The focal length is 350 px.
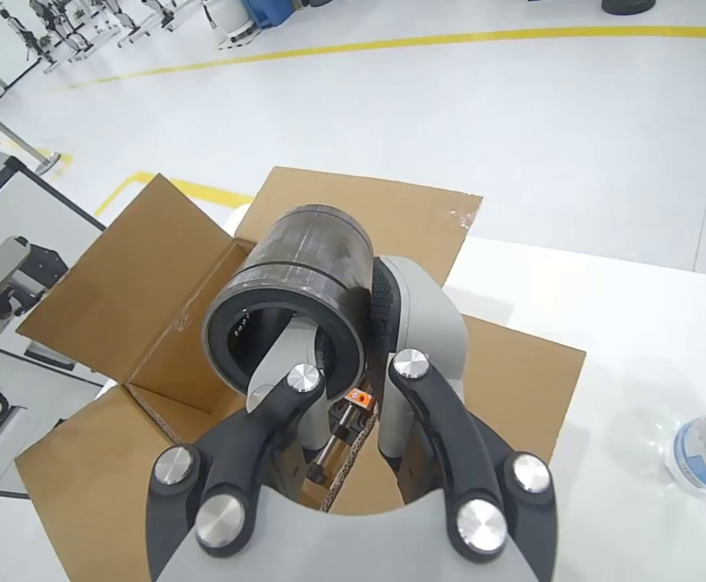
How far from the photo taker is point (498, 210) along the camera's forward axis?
1.290 m

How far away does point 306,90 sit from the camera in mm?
2202

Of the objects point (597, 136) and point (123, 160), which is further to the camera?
point (123, 160)

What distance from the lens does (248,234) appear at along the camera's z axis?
0.458 meters

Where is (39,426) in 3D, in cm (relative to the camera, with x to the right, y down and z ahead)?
(-72.7, 32.0, 81.3)

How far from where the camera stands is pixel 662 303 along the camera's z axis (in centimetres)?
40.0

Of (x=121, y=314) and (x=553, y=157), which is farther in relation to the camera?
(x=553, y=157)

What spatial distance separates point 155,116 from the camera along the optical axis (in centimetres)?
270.4

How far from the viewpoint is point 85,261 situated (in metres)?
0.379

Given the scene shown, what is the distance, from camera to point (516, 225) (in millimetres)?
1231

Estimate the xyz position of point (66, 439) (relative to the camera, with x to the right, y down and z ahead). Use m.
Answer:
(-0.288, 0.152, 0.355)

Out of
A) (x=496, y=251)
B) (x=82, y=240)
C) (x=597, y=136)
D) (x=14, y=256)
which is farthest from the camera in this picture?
(x=597, y=136)

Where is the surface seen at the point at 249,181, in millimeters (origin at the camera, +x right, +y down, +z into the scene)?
(-555, -559, 1831)

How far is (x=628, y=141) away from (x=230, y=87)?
2.602 m

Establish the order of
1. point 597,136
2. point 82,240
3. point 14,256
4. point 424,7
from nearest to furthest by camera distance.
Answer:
point 14,256, point 82,240, point 597,136, point 424,7

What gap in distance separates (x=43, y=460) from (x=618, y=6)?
264.3cm

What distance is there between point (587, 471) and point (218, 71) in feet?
11.418

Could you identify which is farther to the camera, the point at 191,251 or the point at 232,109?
the point at 232,109

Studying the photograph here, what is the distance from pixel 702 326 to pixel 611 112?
4.561 feet

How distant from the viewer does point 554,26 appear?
1.750 meters

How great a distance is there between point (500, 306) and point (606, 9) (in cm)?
223.3

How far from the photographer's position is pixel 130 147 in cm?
251.7

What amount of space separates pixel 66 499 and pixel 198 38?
14.717 feet
